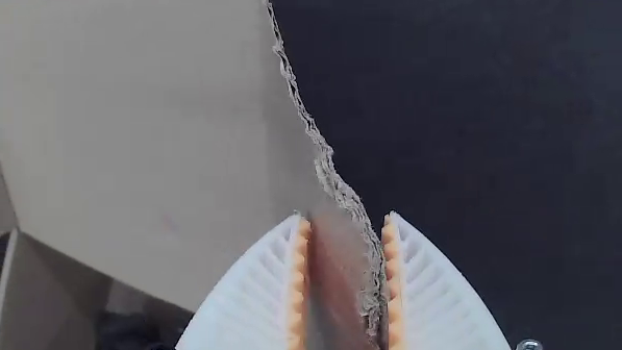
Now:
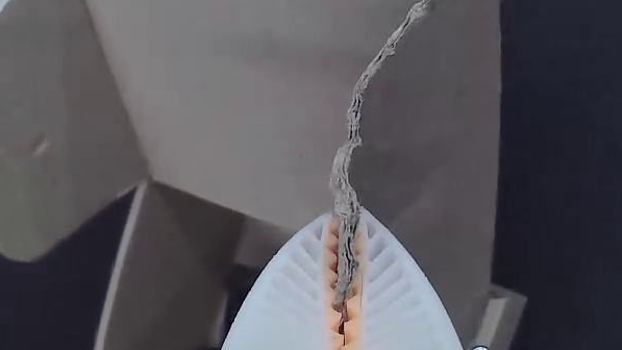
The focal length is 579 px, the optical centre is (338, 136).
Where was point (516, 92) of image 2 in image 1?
[359, 145]
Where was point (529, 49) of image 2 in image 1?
[375, 102]
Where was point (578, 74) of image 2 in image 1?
[424, 125]
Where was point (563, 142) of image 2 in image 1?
[405, 193]
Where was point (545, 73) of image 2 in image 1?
[389, 125]
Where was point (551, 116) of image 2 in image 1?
[394, 168]
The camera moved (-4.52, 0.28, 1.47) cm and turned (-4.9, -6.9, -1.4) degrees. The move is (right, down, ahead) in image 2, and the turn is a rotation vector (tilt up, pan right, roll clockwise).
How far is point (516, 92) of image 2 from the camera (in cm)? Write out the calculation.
Same point in image 1: (359, 145)
Lens distortion: too large to triangulate
Depth ≈ 29.2 cm
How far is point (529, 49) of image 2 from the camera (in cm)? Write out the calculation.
Same point in image 1: (375, 102)
Lens distortion: too large to triangulate
Depth ≈ 29.5 cm
